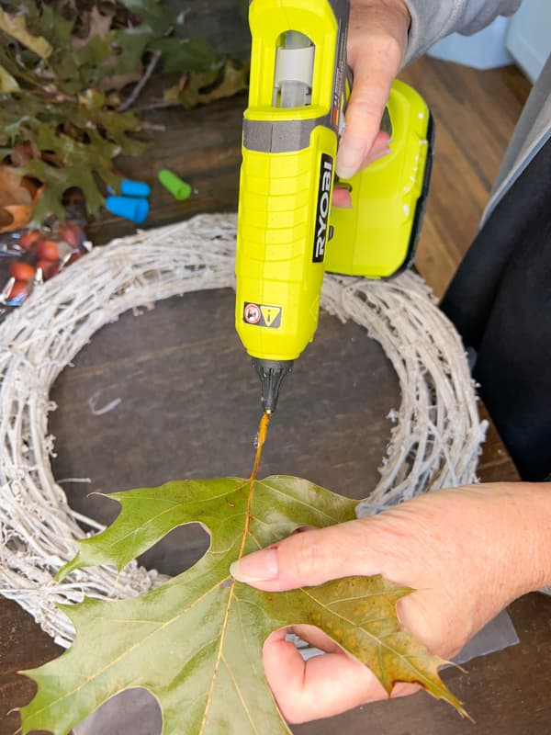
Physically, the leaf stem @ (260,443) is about 3 cm in length.
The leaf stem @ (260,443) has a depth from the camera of 46 cm.
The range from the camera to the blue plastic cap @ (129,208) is 59 cm.
